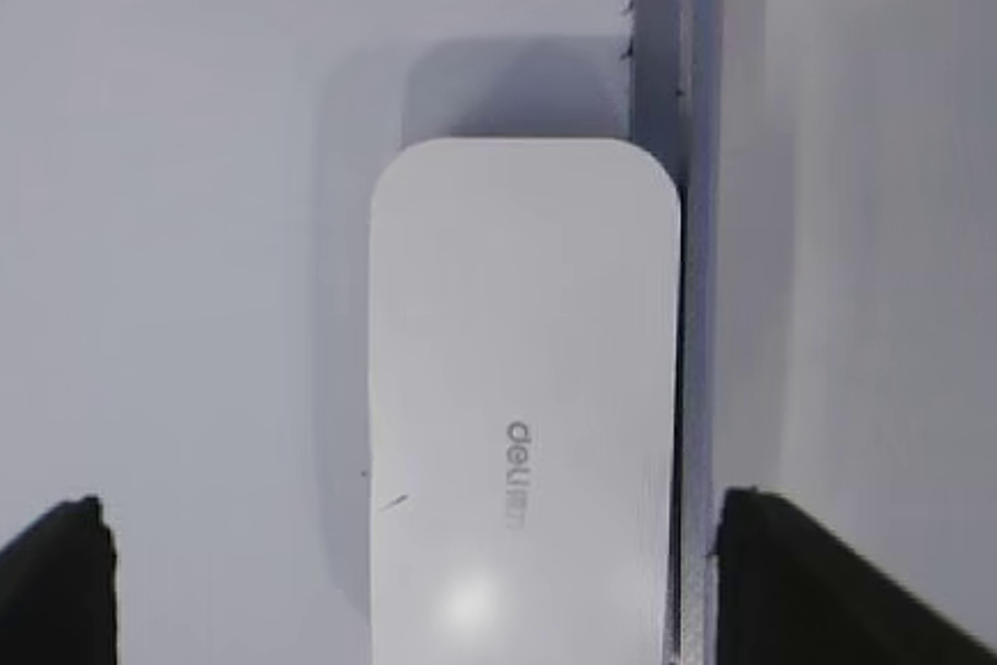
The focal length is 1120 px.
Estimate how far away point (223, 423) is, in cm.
26.6
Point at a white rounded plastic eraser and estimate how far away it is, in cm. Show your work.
Position in the image: (523, 255)
Edges: (372, 447), (670, 447)
Span in pixels = 670 - 372 = 298 px
True span ~ 5.9 cm
Distance from the camera = focal length * true span / span in pixels = 1120 * 5.9 / 298 = 22.2 cm
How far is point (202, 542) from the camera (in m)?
0.27
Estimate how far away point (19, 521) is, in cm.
27.5
